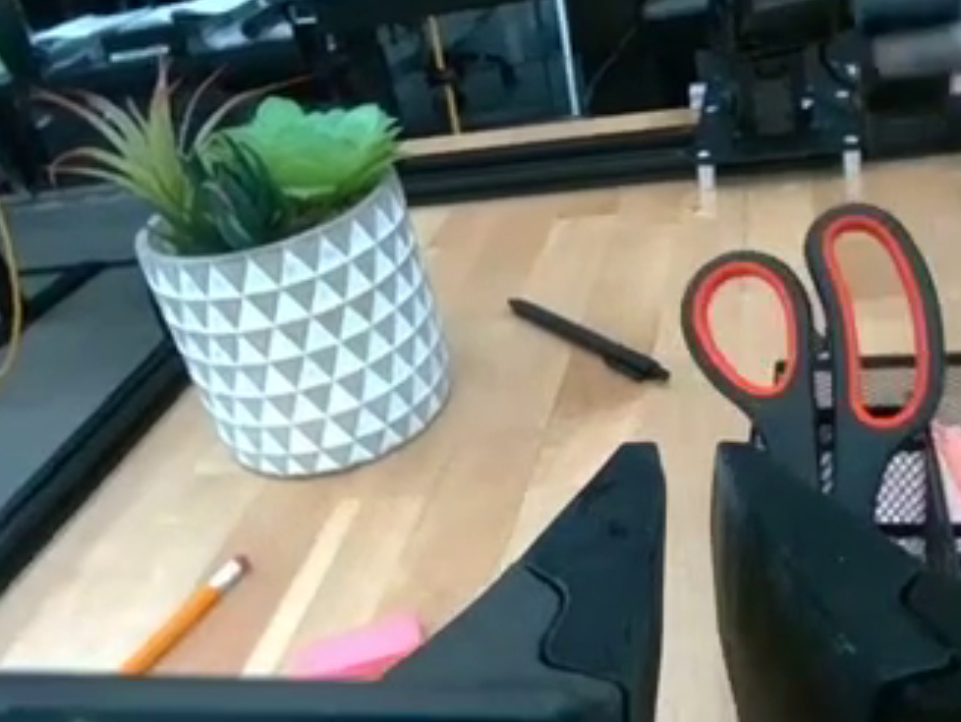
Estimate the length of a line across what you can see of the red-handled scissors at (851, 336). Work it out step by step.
Real size ≈ 6.8 cm
Edge pixels: (751, 421), (930, 271)
Size in the image = √((930 - 751)² + (421 - 271)²) = 234 px
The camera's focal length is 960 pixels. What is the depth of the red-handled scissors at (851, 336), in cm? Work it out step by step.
Distance = focal length × real size / size in the image = 960 × 6.8 / 234 = 27.9 cm
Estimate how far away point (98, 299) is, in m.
2.801
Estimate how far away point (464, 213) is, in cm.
75.3
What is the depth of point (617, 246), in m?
0.656
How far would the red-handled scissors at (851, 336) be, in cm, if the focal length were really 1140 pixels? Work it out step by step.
Distance = focal length × real size / size in the image = 1140 × 6.8 / 234 = 33.1 cm
